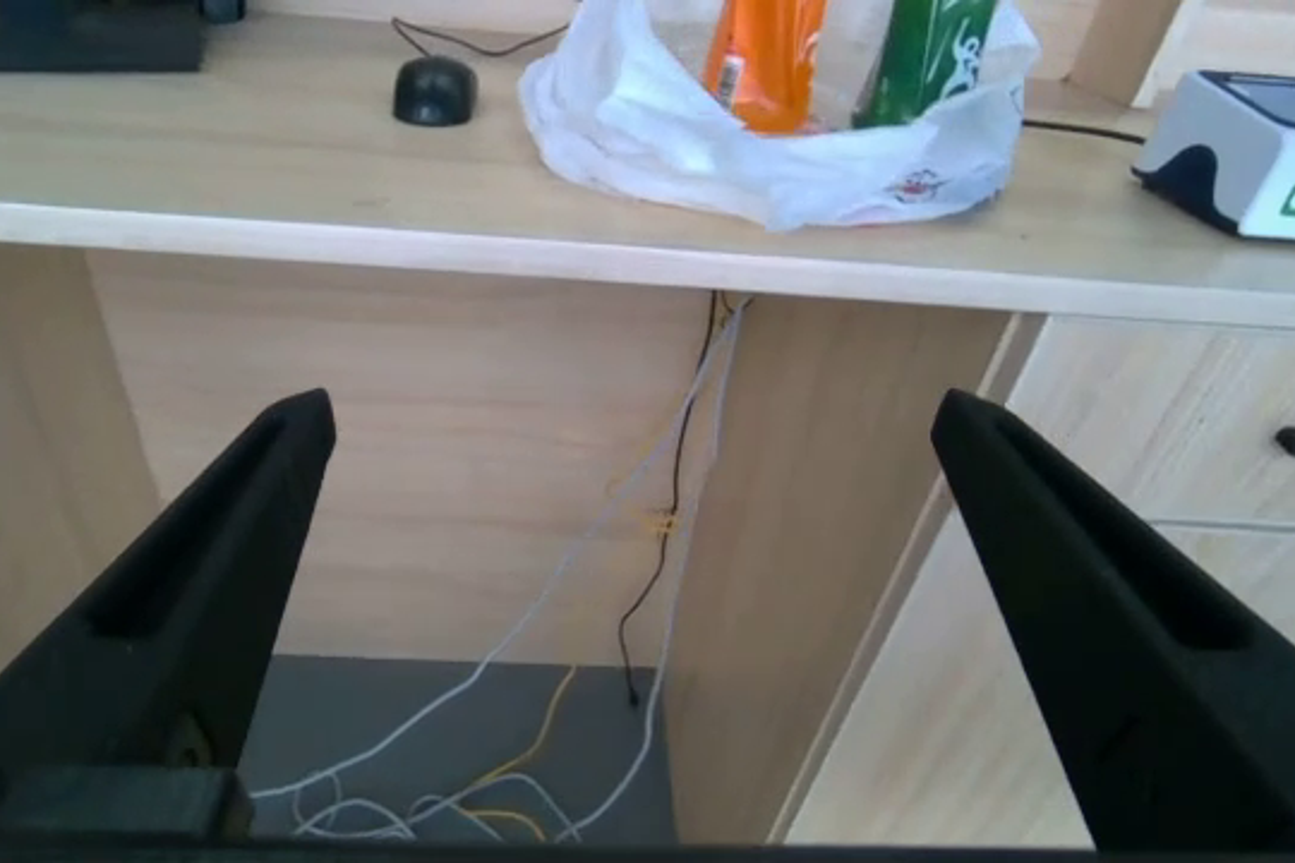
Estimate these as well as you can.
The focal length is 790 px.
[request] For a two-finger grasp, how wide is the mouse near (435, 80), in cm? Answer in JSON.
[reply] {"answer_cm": 5.1}
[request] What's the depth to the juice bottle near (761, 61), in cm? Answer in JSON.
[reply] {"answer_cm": 45.7}
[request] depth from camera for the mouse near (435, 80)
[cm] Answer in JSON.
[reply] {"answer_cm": 49.2}
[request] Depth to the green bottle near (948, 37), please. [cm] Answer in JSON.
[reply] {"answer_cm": 44.0}
